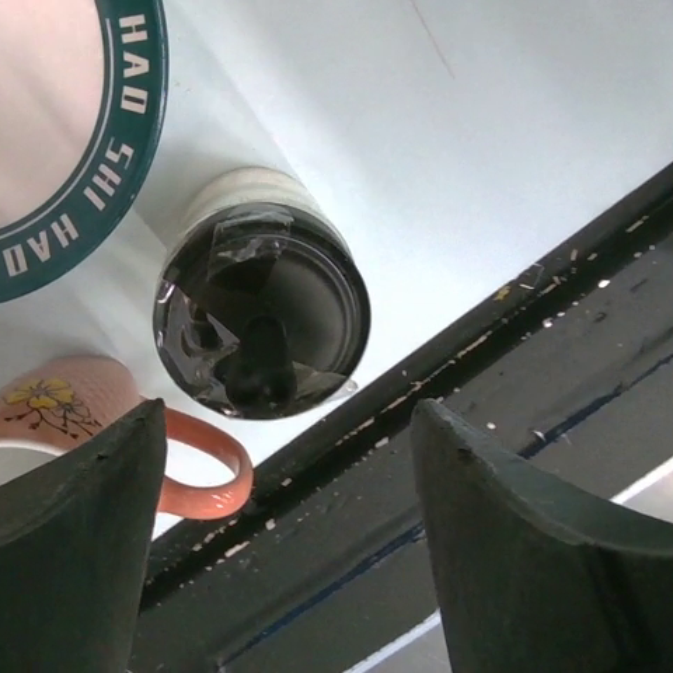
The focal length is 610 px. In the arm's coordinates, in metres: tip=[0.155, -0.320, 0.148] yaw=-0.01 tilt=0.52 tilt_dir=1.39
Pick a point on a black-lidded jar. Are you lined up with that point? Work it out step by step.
Black-lidded jar: at (262, 321)
Going straight down, the gripper lands at: (281, 379)
Offset right in the image: about -0.004 m
Offset up in the image: about 0.017 m
Image right, in the arm's axes = (cos(yaw), sin(yaw)) = (cos(-0.01), sin(-0.01)) = (1.000, -0.010)
Image up, in the arm's axes = (-sin(yaw), cos(yaw)) = (0.010, 1.000)
Move = offset right * image right + offset up * image up = -0.004 * (1.000, -0.010) + 0.017 * (0.010, 1.000) = (-0.004, 0.017) m
New position = tip + move = (0.155, -0.320) + (-0.004, 0.017) = (0.151, -0.303) m
Length of the move = sqrt((-0.004)^2 + 0.017^2) = 0.017 m
Lined up (within 0.02 m)? 0.017 < 0.02, so yes
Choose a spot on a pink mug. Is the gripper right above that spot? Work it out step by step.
Pink mug: at (60, 403)
Going straight down, the gripper lands at: (281, 379)
Offset right in the image: about -0.075 m
Offset up in the image: about -0.025 m
Image right, in the arm's axes = (cos(yaw), sin(yaw)) = (cos(-0.01), sin(-0.01)) = (1.000, -0.010)
Image up, in the arm's axes = (-sin(yaw), cos(yaw)) = (0.010, 1.000)
Move = offset right * image right + offset up * image up = -0.075 * (1.000, -0.010) + (-0.025) * (0.010, 1.000) = (-0.075, -0.024) m
New position = tip + move = (0.155, -0.320) + (-0.075, -0.024) = (0.080, -0.344) m
Length of the move = sqrt((-0.075)^2 + (-0.024)^2) = 0.079 m
Lined up (within 0.02 m)? 0.079 >= 0.02, so no
